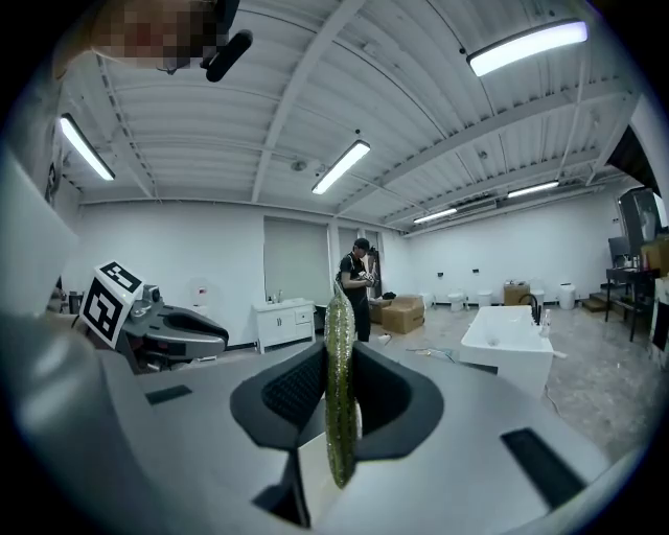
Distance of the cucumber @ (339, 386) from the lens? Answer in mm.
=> 83 mm
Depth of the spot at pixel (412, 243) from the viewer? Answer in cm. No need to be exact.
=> 533 cm
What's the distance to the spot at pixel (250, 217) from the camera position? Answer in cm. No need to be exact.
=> 282 cm
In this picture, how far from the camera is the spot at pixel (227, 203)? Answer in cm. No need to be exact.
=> 257 cm
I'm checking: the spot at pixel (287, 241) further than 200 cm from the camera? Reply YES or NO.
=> YES
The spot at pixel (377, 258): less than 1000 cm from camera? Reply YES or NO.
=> YES
